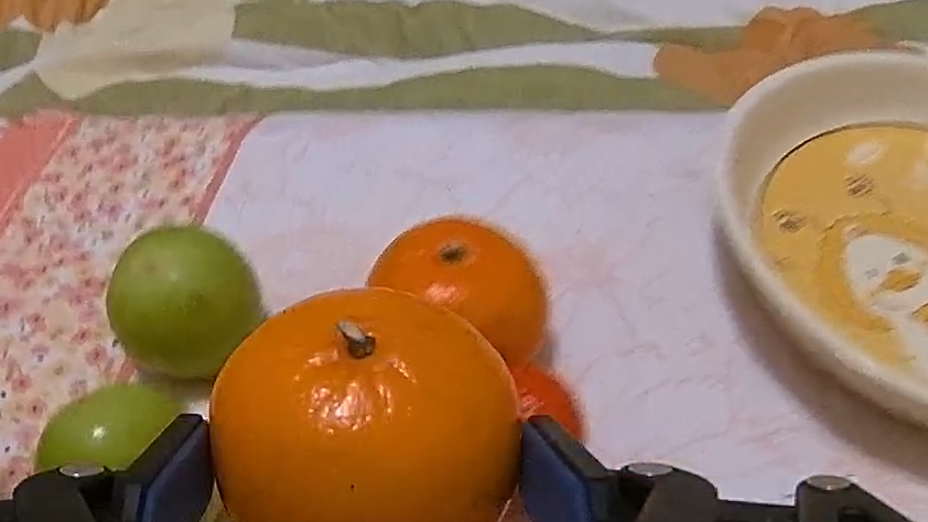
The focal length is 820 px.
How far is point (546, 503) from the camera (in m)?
0.12
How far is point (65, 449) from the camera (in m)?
0.21
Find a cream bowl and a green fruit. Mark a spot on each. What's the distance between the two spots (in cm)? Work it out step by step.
Cream bowl: pixel (833, 93), depth: about 30.6 cm
Green fruit: pixel (184, 296), depth: about 25.9 cm
Offset in the image plane: about 27.2 cm
Depth offset = 30.6 - 25.9 = 4.7 cm
Straight-line distance = sqrt(offset in the image plane^2 + depth offset^2) = sqrt(27.2^2 + 4.7^2) = 27.6 cm
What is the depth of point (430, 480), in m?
0.12
